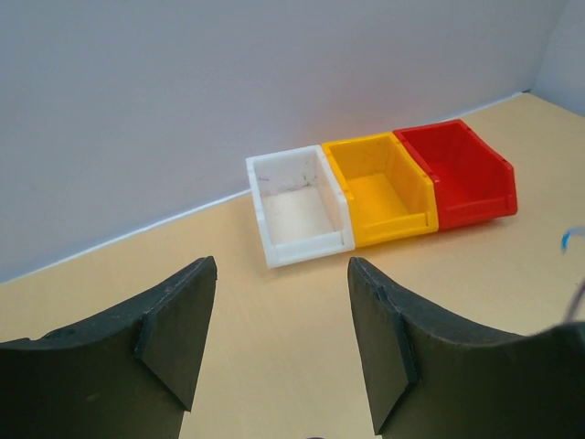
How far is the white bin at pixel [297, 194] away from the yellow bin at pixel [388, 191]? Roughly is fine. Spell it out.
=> one hundred fifty-one millimetres
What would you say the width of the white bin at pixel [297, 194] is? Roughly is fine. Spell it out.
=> one hundred nineteen millimetres
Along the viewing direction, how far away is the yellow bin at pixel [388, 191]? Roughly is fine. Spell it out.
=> five hundred eighty-eight millimetres
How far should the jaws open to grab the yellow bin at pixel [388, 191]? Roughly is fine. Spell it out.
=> one hundred nineteen millimetres
